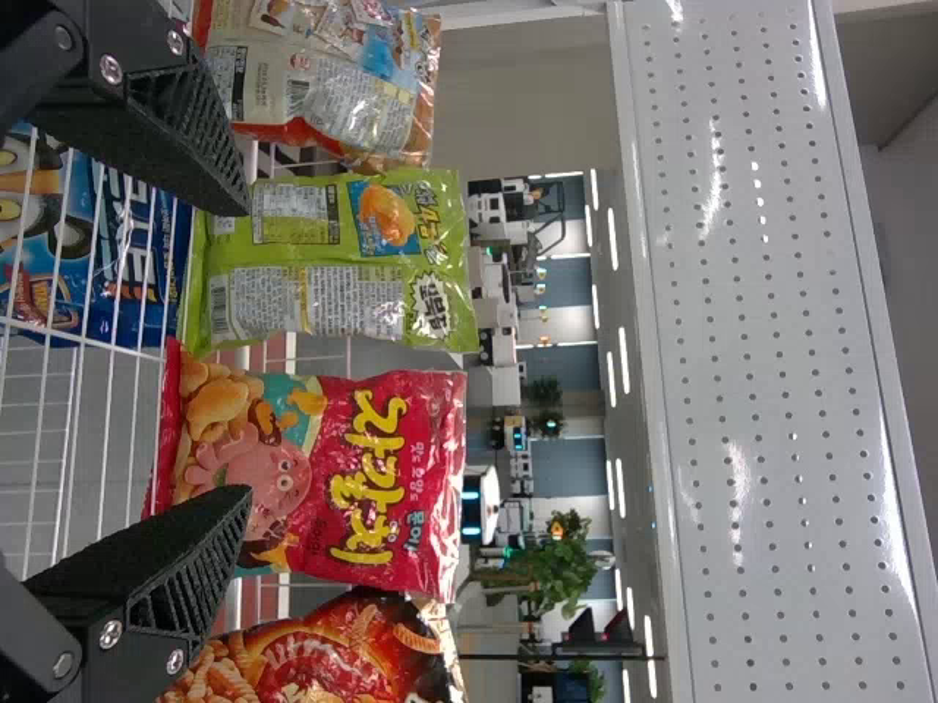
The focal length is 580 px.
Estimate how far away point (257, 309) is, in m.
0.43
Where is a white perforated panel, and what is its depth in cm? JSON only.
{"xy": [776, 353], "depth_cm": 45.0}
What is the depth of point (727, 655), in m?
0.41
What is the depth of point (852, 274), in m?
0.45
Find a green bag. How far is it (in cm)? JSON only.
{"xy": [331, 264], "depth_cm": 43.4}
